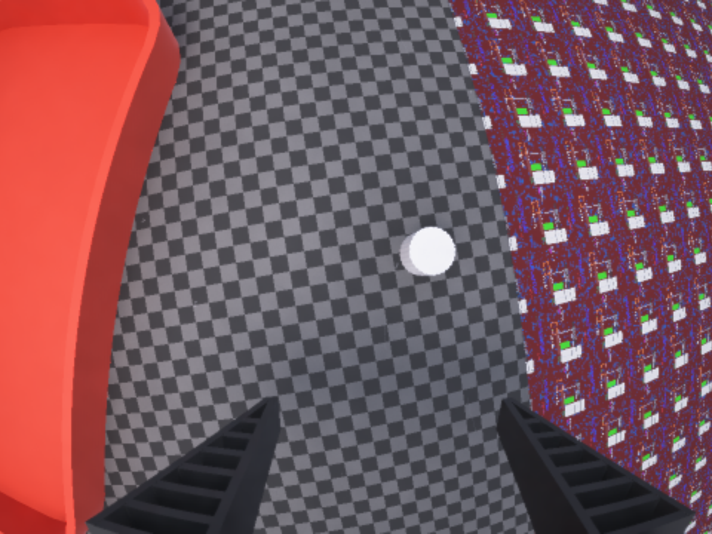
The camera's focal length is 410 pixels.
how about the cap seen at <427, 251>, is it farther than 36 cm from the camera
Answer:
no
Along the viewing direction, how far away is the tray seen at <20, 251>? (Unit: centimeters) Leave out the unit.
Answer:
17.4
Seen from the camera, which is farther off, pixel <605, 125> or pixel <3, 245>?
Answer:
pixel <605, 125>
